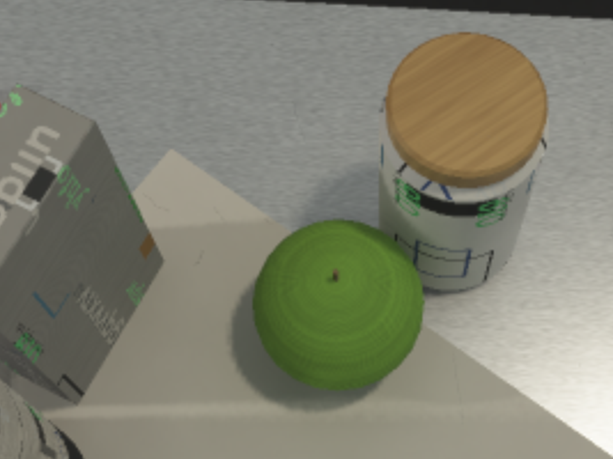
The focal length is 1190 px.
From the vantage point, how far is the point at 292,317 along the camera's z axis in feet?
1.782

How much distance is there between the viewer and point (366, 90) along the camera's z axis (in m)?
0.663

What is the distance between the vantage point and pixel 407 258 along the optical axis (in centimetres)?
56.6

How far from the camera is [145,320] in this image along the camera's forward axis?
2.036ft

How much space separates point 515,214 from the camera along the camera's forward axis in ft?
1.776

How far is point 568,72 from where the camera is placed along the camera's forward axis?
0.661m

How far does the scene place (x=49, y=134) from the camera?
18.81 inches
